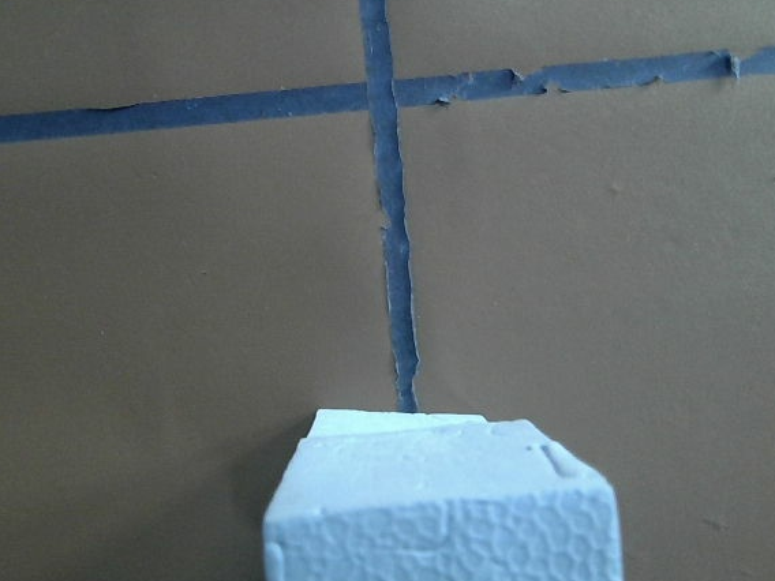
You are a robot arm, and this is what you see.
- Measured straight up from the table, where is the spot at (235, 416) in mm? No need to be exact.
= 0
